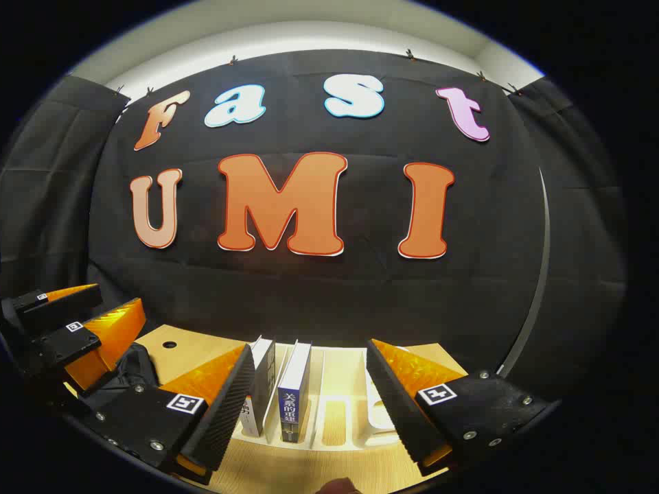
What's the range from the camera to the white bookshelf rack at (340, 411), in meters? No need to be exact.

0.38 m

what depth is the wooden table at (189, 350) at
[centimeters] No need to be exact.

56 cm

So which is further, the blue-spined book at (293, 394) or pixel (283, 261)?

Pixel (283, 261)

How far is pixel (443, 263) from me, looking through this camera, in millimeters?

606 mm

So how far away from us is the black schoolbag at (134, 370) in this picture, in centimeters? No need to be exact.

31 cm

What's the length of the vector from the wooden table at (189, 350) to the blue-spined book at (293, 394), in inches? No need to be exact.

22 in

